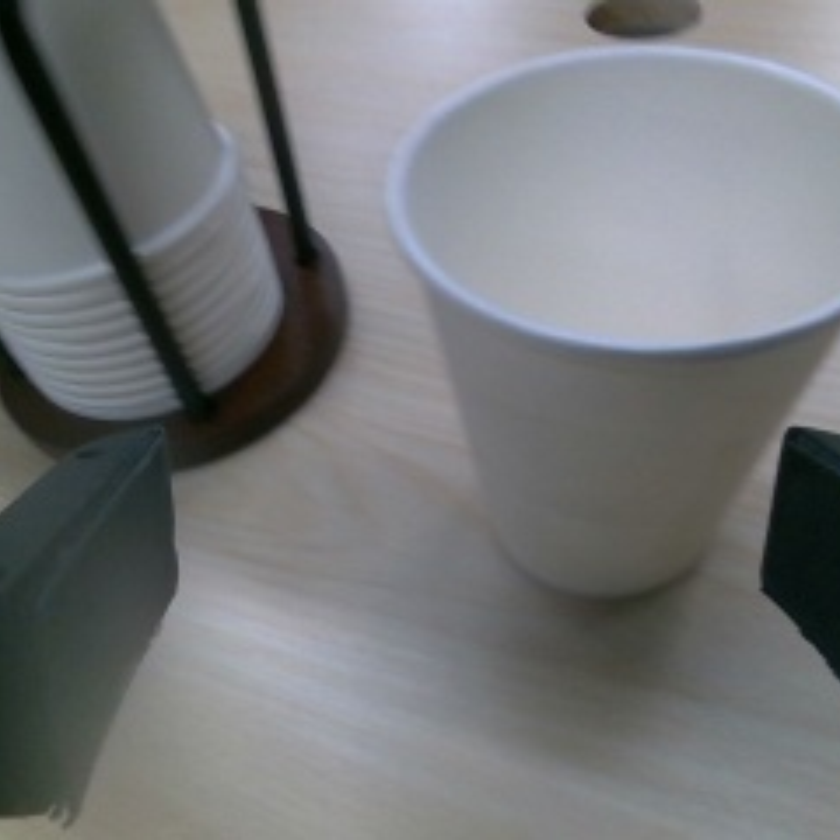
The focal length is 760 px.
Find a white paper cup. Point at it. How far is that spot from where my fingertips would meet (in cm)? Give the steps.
Where the fingertips would meet: at (461, 476), depth ≈ 11.2 cm
White paper cup: at (656, 204), depth ≈ 14.7 cm
Forward = object depth − fingertip depth = 14.7 − 11.2 = 3.5 cm
Right of the fingertips ≈ 4.1 cm
Down from the fingertips ≈ -5.0 cm
Total distance = √(forward² + right² + down²) = √(3.5² + 4.1² + (-5.0)²) = 7.4 cm
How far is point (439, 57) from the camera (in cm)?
33.0
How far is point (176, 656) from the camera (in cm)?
17.3
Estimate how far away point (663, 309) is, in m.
0.157
